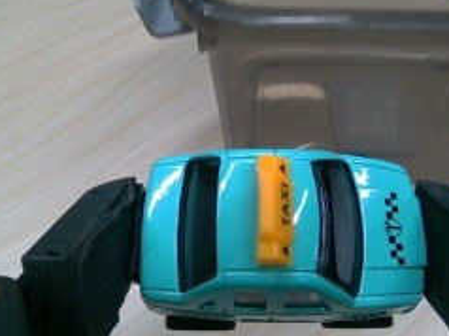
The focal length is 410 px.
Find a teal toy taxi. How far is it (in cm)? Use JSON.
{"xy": [283, 236], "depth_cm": 7.8}
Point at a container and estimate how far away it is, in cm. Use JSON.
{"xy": [363, 68], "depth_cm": 17.0}
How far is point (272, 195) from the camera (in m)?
0.080
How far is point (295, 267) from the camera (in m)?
0.079
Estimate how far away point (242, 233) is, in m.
0.081
